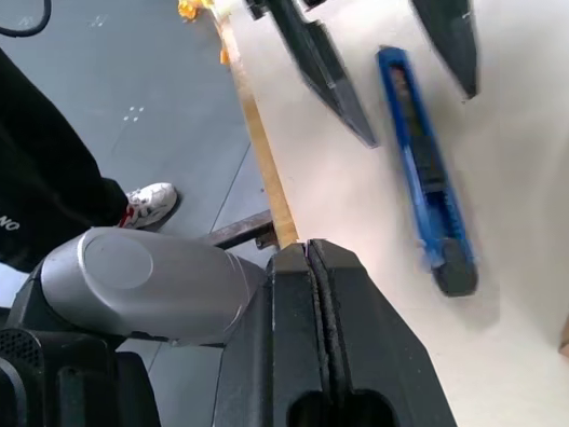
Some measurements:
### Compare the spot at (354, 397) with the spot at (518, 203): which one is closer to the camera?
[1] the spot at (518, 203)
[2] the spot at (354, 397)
2

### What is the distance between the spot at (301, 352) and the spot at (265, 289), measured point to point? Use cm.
1.4 centimetres.

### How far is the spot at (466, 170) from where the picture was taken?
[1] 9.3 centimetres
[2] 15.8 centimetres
2

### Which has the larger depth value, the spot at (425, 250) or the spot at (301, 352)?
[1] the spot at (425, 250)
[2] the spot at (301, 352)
1

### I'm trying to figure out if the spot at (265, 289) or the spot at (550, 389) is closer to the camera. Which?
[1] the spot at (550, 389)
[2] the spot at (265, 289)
2

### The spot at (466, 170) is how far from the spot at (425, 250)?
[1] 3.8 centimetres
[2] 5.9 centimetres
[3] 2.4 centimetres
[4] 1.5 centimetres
1

